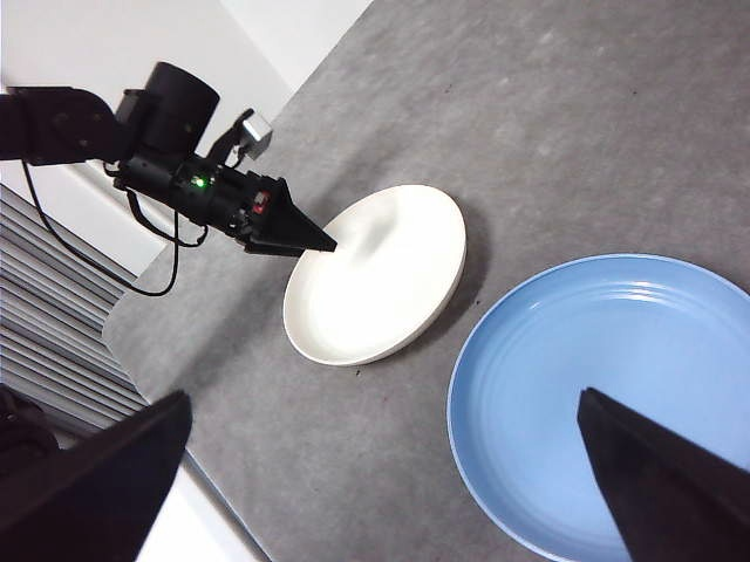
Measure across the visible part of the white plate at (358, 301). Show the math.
True span ≈ 19.8 cm
Opposite edges: (310, 358), (445, 193)
Span in the image = √((445 - 310)² + (358 - 193)²) = 213 px
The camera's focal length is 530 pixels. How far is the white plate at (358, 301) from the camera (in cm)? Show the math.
Distance = focal length × true span / span in the image = 530 × 19.8 / 213 = 49.3 cm
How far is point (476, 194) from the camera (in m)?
0.510
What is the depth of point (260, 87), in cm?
151.3
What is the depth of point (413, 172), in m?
0.587
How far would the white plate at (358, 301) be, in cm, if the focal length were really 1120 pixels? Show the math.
Distance = focal length × true span / span in the image = 1120 × 19.8 / 213 = 104.1 cm
